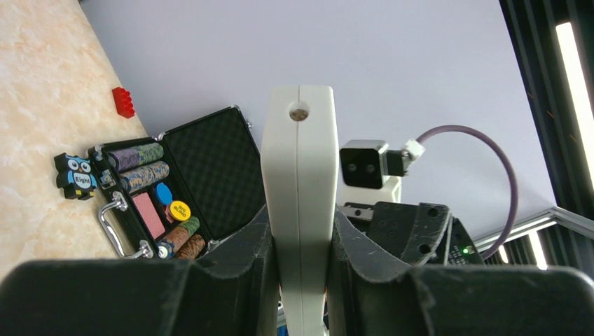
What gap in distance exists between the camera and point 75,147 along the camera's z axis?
0.51 meters

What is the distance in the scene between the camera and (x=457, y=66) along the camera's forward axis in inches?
30.51

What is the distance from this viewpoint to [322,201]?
0.09 metres

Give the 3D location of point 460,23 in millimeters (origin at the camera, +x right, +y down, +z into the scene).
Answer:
(400, -365, 755)

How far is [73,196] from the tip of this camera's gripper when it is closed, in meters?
0.46

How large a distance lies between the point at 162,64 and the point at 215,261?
0.83 metres

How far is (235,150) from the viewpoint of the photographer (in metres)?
0.78

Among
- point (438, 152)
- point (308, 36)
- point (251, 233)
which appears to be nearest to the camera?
point (251, 233)

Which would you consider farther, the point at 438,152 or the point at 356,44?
the point at 438,152

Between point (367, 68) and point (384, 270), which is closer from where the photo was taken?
point (384, 270)

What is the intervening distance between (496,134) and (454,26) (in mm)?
306

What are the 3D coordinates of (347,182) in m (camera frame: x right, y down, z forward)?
(0.044, 0.014, 0.298)

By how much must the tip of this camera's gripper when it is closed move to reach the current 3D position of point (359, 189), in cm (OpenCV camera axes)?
(5.6, 0.1, 14.4)

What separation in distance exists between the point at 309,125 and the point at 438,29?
83.2cm

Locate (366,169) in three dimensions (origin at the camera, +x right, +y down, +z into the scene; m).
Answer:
(0.060, 0.002, 0.280)

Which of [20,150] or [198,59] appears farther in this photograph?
[198,59]

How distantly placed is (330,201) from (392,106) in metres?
0.77

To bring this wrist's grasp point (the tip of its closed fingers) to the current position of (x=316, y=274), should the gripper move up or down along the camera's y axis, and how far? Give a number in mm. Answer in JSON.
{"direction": "down", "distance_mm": 19}

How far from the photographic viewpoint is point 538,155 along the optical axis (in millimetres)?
817

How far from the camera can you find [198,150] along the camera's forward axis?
74.9 cm

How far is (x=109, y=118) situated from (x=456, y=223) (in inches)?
26.09

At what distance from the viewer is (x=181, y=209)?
0.69m

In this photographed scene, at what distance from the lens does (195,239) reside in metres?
0.69

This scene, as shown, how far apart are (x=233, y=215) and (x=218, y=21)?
496 millimetres

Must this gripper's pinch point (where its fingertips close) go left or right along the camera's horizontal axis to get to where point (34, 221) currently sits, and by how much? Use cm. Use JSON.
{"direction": "left", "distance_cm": 34.9}

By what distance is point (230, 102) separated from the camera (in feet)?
2.61

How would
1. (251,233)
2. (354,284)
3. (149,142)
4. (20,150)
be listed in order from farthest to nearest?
(149,142), (20,150), (251,233), (354,284)
